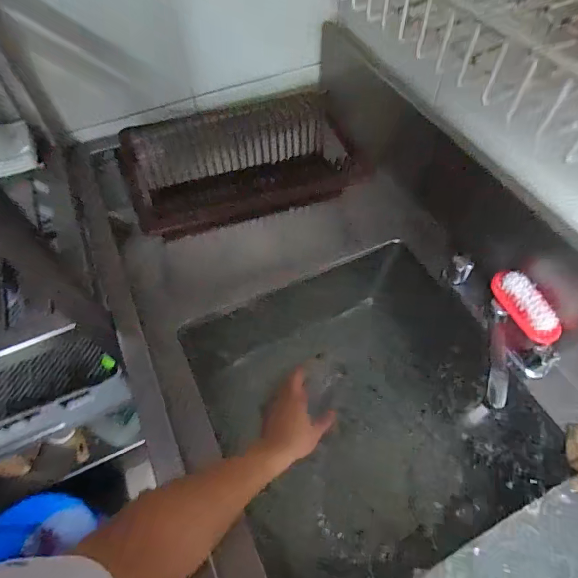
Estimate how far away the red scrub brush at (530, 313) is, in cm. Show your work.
Edges: (497, 272), (556, 342)
Physical span across the line of sight: about 15.6 cm
Span in the image = sqrt((556 - 497)^2 + (342 - 272)^2) = 92 px
Focal length: about 380 px
Depth = focal length * physical span / span in the image = 380 * 15.6 / 92 = 64.4 cm
